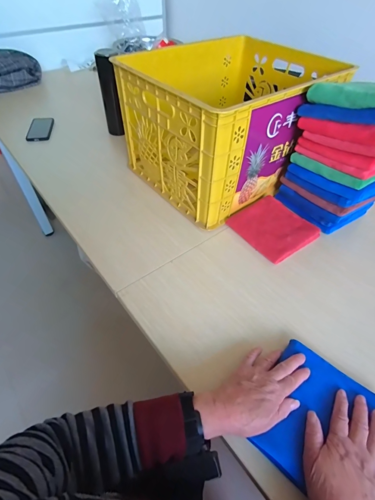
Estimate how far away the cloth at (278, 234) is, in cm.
65.8
